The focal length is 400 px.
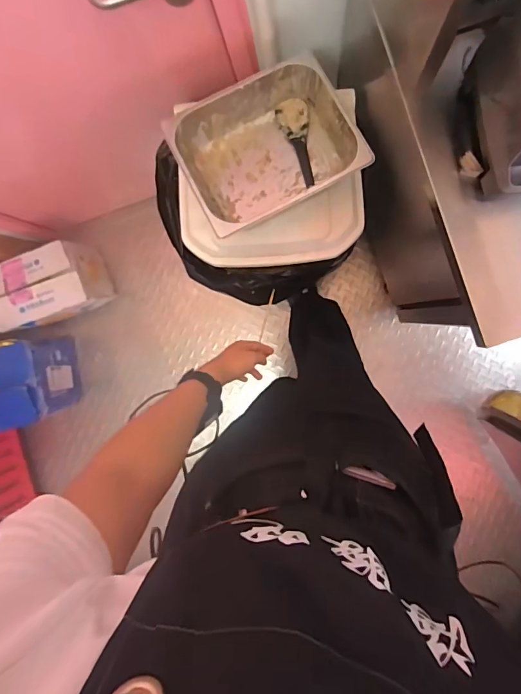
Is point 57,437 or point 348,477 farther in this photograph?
point 57,437

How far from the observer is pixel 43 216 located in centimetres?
147.6

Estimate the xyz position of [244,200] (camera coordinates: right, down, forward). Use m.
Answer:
(-0.032, -0.310, 0.807)

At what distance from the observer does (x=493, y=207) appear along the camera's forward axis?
0.59 metres

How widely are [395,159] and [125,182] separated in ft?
3.80

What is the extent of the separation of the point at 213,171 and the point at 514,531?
1.43 metres

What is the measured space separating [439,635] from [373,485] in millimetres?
208

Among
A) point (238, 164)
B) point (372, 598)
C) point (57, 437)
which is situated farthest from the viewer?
point (57, 437)

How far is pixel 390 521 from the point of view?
0.43 m

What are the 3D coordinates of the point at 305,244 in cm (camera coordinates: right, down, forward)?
(9.5, -21.6, 80.2)

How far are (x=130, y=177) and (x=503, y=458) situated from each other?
5.513 ft

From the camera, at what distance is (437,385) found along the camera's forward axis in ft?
4.26

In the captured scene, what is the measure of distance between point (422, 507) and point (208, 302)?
1.06 meters

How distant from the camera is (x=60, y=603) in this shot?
21.5 cm

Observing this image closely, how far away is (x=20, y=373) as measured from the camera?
126.7 centimetres

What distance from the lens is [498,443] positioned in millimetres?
1236

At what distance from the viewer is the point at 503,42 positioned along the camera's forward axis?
0.43m

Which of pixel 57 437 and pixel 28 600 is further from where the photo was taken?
pixel 57 437

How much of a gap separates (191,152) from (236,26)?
0.814 feet

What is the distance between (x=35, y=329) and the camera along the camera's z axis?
53.63 inches

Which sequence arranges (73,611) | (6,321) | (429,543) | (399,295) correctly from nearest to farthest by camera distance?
(73,611) < (429,543) < (399,295) < (6,321)

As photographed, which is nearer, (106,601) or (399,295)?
(106,601)

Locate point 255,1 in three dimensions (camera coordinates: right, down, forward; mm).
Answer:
(-9, -603, 630)
